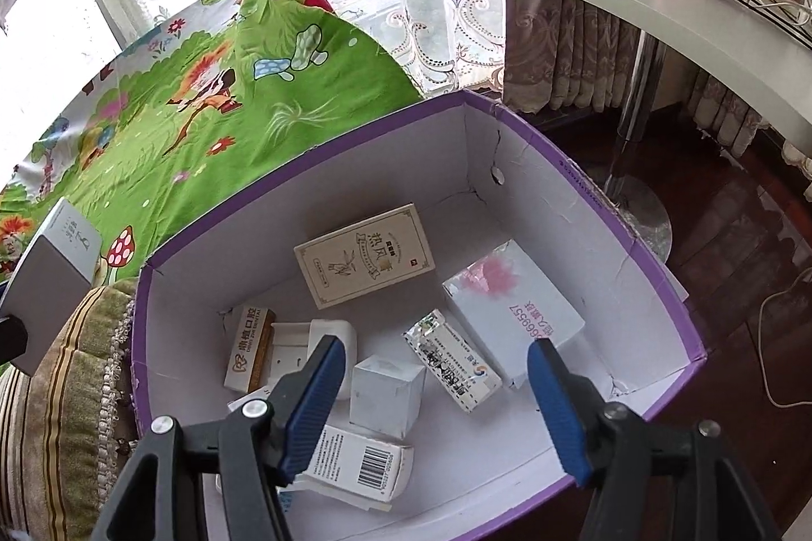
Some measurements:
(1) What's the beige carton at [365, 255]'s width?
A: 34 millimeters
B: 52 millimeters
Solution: B: 52 millimeters
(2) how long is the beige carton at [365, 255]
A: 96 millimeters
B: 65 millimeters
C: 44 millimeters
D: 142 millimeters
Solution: A: 96 millimeters
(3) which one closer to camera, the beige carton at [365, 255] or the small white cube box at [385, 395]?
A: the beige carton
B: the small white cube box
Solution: B: the small white cube box
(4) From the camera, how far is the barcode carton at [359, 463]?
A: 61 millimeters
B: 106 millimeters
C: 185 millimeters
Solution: C: 185 millimeters
